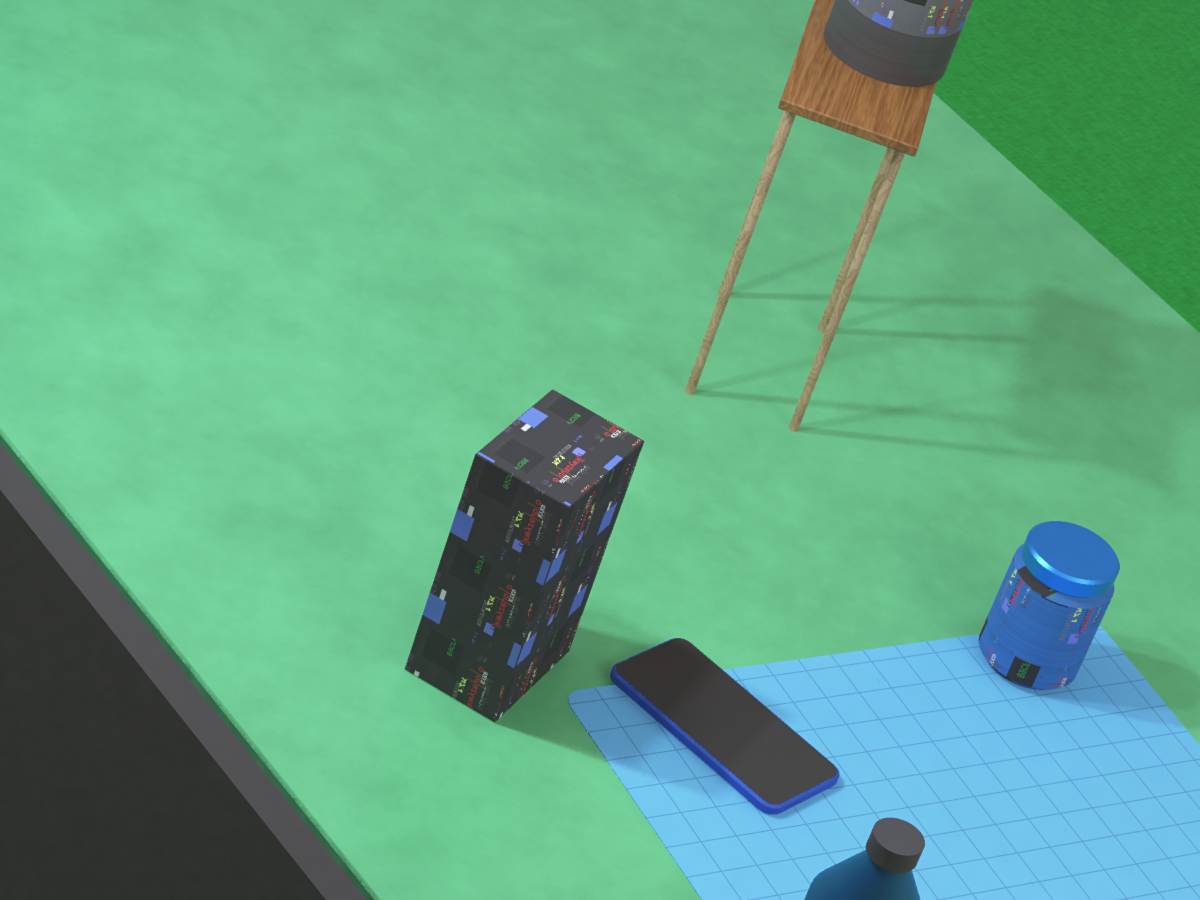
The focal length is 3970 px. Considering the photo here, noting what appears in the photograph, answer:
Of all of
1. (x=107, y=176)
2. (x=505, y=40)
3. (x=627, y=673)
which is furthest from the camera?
(x=505, y=40)

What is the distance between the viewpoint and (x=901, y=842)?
216.4 centimetres

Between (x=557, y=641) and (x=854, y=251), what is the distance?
19.88 inches

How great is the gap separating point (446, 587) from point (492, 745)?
101 mm

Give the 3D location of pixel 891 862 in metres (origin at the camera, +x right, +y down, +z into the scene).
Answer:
(0.158, 0.224, 2.159)

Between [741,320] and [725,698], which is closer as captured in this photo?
[725,698]

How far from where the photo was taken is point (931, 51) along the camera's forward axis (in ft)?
8.779

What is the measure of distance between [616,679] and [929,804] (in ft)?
0.694

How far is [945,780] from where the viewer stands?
251.5 cm

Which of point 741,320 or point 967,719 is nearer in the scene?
point 967,719

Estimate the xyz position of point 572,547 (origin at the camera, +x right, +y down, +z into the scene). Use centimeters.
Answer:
(-1.7, 5.9, 239.1)

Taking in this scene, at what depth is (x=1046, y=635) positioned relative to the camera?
8.478ft

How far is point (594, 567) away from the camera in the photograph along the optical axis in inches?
96.95

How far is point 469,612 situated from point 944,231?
780 millimetres

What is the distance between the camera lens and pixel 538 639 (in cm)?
242.9

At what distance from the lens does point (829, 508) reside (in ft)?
8.920

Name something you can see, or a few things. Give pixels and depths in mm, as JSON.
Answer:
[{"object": "box", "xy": [523, 554], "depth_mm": 2371}]

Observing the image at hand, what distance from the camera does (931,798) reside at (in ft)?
8.192
